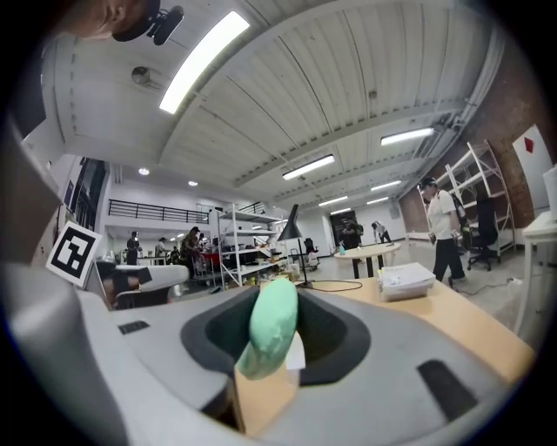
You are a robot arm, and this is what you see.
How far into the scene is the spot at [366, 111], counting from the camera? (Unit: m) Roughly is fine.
1.61m
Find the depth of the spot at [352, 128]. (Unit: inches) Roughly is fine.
76in
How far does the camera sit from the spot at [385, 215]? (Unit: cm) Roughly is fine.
438cm
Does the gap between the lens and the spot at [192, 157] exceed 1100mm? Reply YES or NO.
YES
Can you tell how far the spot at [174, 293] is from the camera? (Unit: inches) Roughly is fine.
83in
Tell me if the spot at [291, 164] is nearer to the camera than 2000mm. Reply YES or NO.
NO
